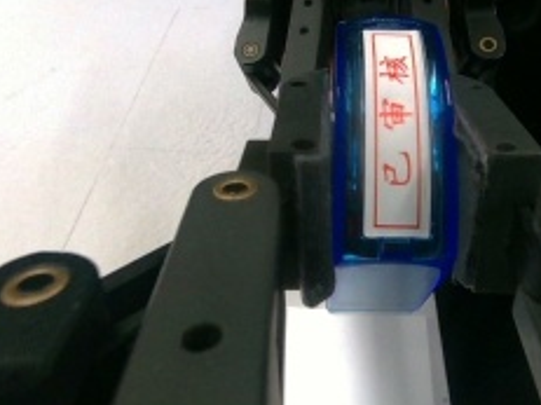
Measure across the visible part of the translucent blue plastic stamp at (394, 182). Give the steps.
Actual span ≈ 6.9 cm
Edge pixels: (392, 309), (398, 18)
Span in pixels = √((398 - 392)² + (309 - 18)²) = 291 px
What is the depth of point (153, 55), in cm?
40.9
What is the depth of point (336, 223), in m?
0.098
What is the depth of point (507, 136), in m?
0.089
